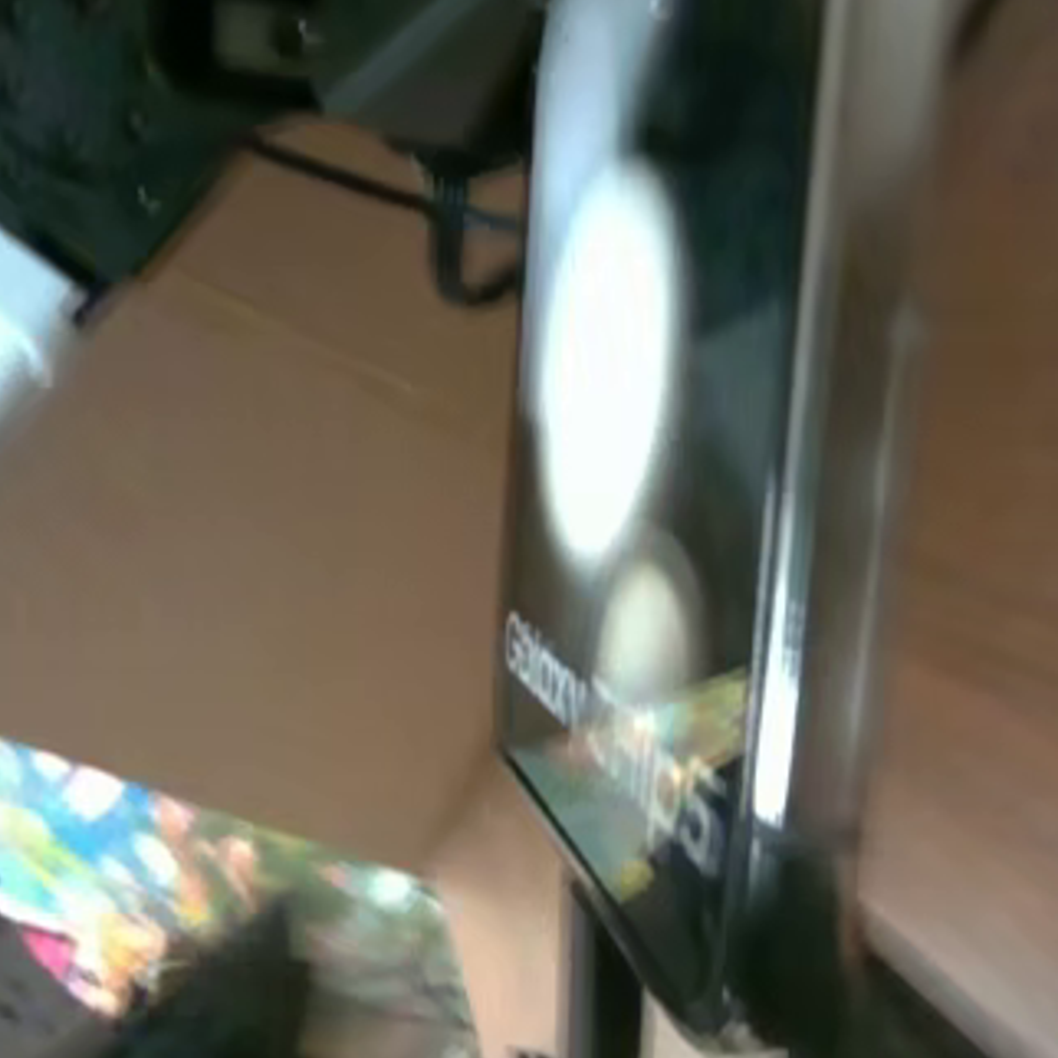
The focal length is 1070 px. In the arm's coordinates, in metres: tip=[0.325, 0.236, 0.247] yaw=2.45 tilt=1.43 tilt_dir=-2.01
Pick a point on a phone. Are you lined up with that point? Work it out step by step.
Phone: pixel (734, 754)
Spot straight below the gripper: right of the picture
Gap right in the picture ≈ 0.032 m (measured in the arm's xy plane; from this camera angle, the point appears left of the landing spot)
Gap up in the picture ≈ -0.002 m
Picture right, in the arm's axes = (cos(yaw), sin(yaw)) = (cos(2.45), sin(2.45)) = (-0.770, 0.638)
Picture up, in the arm's axes = (-sin(yaw), cos(yaw)) = (-0.638, -0.770)
Move = gap right × picture right + gap up × picture up = 0.032 × (-0.770, 0.638) + (-0.002) × (-0.638, -0.770) = (-0.023, 0.022) m
Target = tip + move = (0.325, 0.236) + (-0.023, 0.022) = (0.302, 0.258) m
Length of the move = √((-0.023)² + 0.022²) = 0.032 m
Lined up (within 0.02 m)? 0.032 ≥ 0.02, so no
